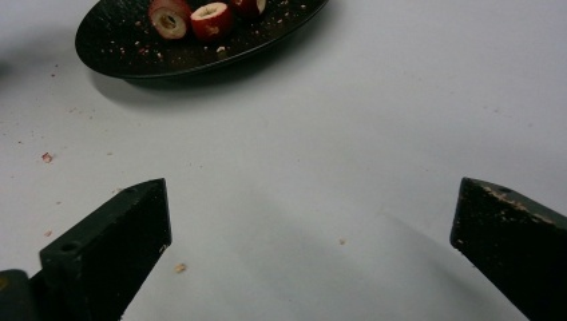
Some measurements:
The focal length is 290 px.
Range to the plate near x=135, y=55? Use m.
About 0.205 meters.

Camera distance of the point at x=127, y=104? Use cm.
About 19.7 centimeters.

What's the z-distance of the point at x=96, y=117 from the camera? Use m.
About 0.195 meters.

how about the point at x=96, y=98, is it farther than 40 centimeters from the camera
No.

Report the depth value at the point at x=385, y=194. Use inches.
About 5.0 inches.

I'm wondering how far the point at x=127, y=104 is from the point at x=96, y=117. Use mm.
About 21 millimeters.

